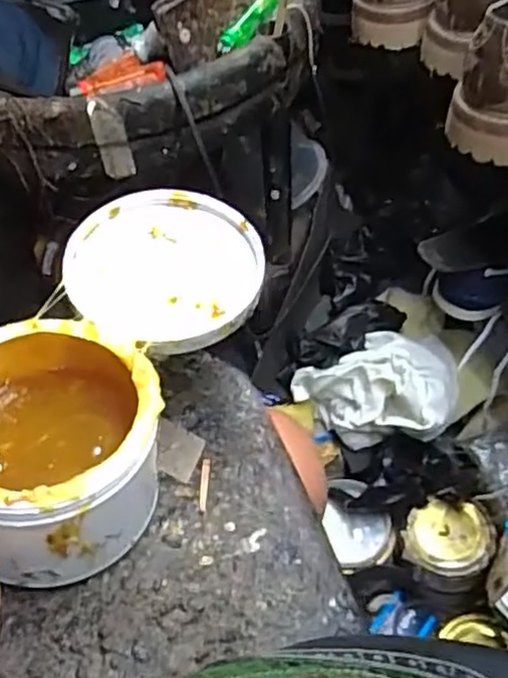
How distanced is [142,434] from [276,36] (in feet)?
1.291

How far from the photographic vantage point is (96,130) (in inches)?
21.09

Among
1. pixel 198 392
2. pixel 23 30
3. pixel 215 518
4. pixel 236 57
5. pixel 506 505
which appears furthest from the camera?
pixel 23 30

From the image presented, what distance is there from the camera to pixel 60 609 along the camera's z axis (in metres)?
0.328

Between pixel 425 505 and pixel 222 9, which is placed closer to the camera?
pixel 222 9

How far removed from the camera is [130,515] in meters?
0.325

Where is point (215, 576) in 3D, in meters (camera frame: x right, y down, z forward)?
(-0.019, 0.118, 0.343)

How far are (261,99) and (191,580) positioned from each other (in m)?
0.402

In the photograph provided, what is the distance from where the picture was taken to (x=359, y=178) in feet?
3.382

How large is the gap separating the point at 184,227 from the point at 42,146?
21.5 centimetres

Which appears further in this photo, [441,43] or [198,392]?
[441,43]

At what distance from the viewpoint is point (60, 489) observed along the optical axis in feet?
0.919

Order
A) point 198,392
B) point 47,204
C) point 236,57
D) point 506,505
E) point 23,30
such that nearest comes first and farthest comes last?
point 198,392 → point 236,57 → point 47,204 → point 506,505 → point 23,30

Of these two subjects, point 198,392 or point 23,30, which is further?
point 23,30

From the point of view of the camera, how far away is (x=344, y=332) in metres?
0.822

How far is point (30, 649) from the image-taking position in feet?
1.027

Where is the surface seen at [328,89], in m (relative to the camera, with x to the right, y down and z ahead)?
(0.113, -0.378, 1.033)

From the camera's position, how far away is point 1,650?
0.312 meters

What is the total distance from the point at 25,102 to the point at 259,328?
0.349 meters

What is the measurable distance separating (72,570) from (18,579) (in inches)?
1.02

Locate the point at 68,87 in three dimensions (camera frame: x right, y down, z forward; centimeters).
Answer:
(-15.3, -20.7, 55.5)

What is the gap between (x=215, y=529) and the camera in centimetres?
36.5

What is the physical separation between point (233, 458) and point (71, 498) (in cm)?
13.4
